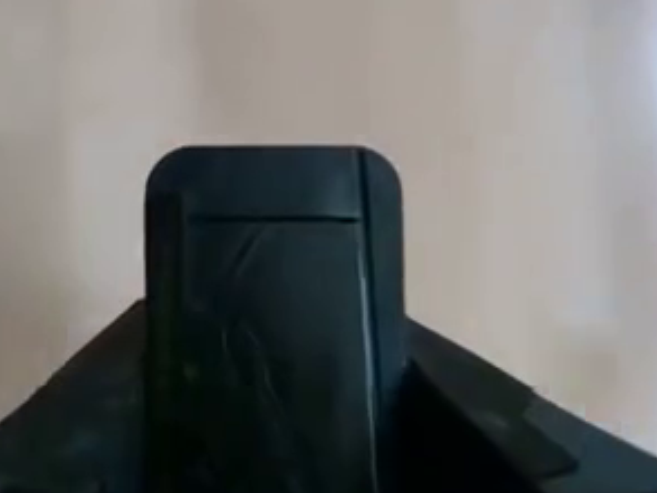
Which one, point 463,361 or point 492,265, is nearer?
point 463,361

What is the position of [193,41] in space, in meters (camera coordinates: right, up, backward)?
(-0.049, 0.074, -0.256)

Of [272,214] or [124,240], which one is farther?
[124,240]

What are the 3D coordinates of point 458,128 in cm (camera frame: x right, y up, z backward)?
(5.0, 4.8, -30.7)

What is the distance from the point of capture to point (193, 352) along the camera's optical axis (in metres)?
0.079

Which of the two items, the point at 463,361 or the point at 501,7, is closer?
the point at 463,361

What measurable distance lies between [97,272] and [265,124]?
3.24 inches

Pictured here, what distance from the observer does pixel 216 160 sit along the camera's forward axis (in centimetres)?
8.5

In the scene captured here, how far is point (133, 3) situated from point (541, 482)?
0.746ft

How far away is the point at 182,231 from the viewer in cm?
8.2

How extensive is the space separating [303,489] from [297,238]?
1.05 inches

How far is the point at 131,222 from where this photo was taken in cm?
24.0

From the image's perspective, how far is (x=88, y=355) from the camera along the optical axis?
0.268ft

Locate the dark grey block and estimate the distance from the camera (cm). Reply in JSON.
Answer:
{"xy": [263, 375], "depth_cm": 7.8}

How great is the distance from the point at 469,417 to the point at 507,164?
25.7cm

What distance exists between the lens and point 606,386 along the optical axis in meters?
0.331

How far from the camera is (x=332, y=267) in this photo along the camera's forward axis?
0.083 metres

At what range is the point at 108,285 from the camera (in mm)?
234
